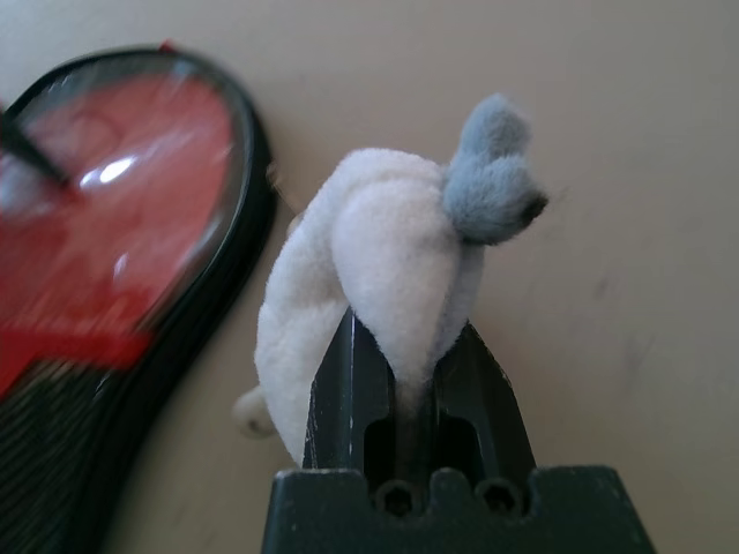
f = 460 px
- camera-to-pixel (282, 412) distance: 4.7 inches
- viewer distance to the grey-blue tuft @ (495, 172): 3.5 inches
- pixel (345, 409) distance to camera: 3.3 inches
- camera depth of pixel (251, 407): 6.1 inches
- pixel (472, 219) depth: 3.7 inches
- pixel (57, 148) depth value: 9.7 inches
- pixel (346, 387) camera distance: 3.5 inches
